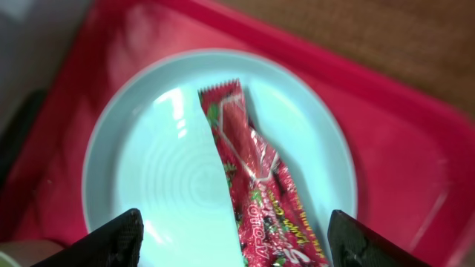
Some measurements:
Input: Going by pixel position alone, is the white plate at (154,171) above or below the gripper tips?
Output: Above
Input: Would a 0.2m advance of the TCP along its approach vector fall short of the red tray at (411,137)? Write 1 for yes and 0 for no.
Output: 0
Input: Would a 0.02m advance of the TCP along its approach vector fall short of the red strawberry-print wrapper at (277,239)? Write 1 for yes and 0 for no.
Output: 1
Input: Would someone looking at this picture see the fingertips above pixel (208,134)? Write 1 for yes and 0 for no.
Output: 0
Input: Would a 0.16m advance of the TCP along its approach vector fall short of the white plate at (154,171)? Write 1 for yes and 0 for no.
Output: 0
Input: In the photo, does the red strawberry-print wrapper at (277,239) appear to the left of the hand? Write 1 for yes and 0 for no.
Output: 0
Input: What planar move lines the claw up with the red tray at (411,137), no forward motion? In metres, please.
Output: Right: 0.110m, up: 0.006m
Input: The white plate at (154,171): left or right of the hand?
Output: Left
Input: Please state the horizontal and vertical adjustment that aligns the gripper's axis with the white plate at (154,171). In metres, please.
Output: Left: 0.062m, down: 0.031m
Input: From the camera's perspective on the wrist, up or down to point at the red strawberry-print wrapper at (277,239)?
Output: Down
